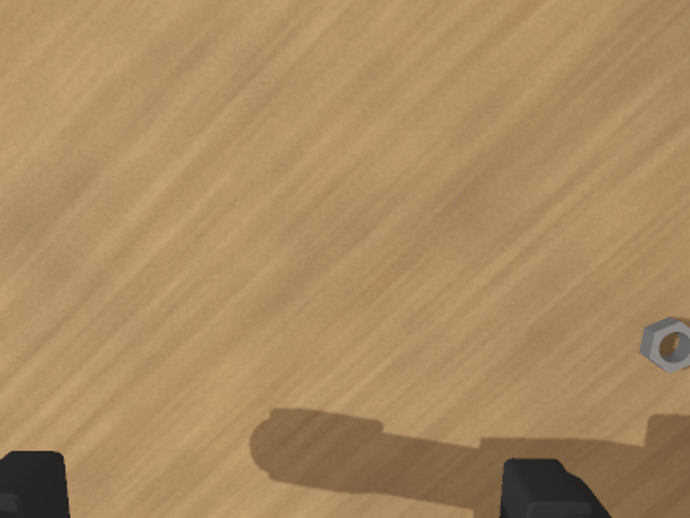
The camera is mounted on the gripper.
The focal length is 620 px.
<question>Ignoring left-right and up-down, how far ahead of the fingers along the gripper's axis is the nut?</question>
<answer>33 mm</answer>
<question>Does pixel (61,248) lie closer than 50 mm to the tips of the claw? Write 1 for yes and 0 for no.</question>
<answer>0</answer>
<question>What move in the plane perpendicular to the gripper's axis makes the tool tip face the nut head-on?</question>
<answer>right: 81 mm, up: 16 mm</answer>
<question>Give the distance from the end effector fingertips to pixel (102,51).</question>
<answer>93 mm</answer>
